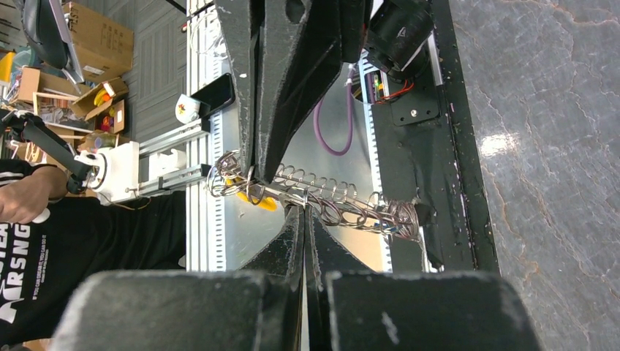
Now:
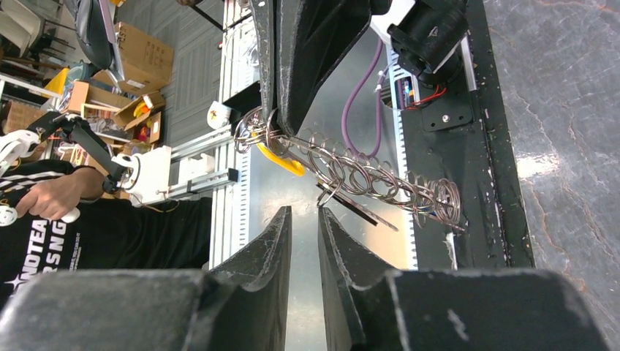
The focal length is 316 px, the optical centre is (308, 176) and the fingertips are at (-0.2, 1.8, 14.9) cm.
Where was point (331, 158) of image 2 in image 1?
[304, 195]
